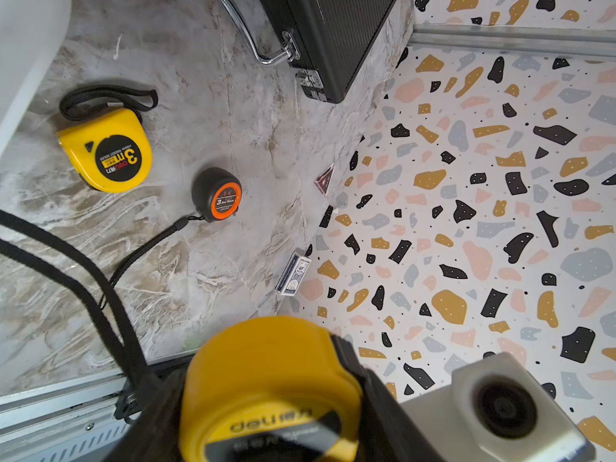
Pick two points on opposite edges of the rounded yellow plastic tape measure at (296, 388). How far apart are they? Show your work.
True size ~ 5.0 cm
Edges: (184, 389), (360, 388)
Size in pixels = sqrt((360 - 184)**2 + (389 - 388)**2) = 176 px
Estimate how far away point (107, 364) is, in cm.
32.6
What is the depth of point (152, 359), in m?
0.38
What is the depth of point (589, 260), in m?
0.47
